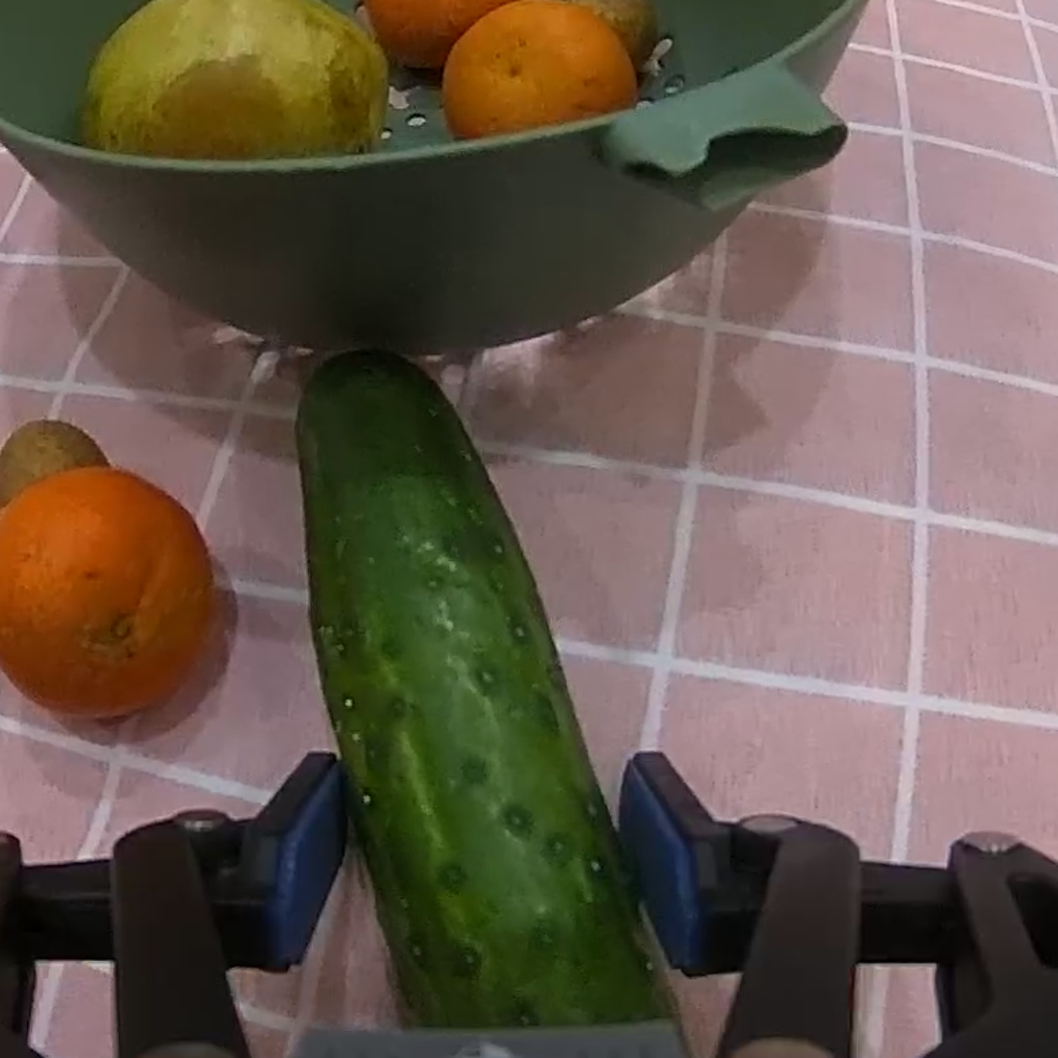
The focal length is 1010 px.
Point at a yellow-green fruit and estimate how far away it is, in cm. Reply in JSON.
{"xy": [228, 64], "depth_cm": 18.1}
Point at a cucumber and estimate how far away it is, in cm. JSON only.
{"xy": [483, 825], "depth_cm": 12.0}
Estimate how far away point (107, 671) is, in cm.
15.6
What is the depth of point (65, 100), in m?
0.20
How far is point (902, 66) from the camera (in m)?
0.25
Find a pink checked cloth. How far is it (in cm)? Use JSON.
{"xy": [850, 509], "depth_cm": 18.8}
